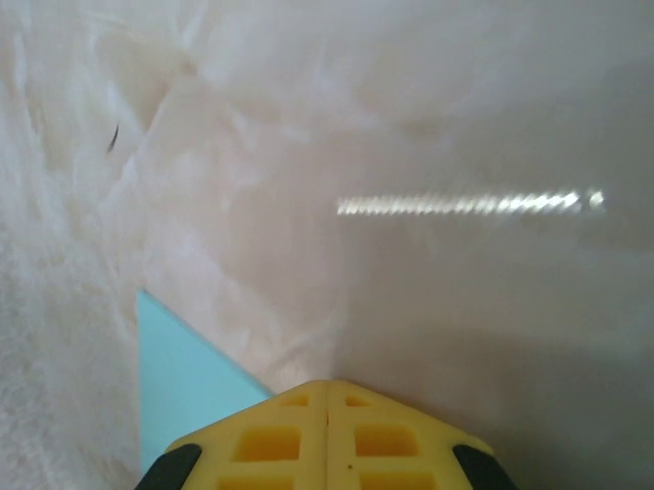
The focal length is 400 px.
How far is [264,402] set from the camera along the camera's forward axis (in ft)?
0.26

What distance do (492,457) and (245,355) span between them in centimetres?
7.0

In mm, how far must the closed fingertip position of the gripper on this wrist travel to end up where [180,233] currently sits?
65

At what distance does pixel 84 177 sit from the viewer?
0.499 ft

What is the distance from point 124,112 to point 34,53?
7.2cm

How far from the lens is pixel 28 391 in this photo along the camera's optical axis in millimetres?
270

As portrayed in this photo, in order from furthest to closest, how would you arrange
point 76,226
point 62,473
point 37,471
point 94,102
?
point 37,471 → point 62,473 → point 76,226 → point 94,102

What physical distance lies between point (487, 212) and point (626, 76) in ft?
0.08

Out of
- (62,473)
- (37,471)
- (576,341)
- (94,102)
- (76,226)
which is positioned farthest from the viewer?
(37,471)

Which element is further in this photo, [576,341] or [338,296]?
[338,296]

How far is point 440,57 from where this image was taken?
64mm

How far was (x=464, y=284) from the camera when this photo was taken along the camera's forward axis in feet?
0.23

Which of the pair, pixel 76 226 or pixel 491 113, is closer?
pixel 491 113

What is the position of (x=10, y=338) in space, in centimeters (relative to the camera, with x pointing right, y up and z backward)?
(-21.5, -6.1, -27.0)

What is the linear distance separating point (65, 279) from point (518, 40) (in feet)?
0.66

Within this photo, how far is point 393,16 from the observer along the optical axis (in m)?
0.07

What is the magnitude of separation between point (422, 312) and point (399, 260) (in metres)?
0.01

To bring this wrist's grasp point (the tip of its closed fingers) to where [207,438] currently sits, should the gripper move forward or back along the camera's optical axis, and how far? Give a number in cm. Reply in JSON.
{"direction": "back", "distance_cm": 2.8}

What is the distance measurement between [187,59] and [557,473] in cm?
11.9

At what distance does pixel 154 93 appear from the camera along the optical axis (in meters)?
0.11

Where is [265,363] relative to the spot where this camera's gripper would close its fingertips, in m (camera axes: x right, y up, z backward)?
(-0.017, 0.005, -0.013)

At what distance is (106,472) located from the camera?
0.20 metres

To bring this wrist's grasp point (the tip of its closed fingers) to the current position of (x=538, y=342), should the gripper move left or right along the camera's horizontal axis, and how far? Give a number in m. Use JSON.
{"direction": "right", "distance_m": 0.033}

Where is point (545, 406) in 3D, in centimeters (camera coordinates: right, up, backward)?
(3.6, -2.6, -6.5)

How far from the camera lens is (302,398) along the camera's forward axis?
81 millimetres

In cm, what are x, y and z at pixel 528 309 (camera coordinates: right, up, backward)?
(3.2, -1.0, -6.4)

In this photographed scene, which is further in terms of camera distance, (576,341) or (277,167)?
(277,167)
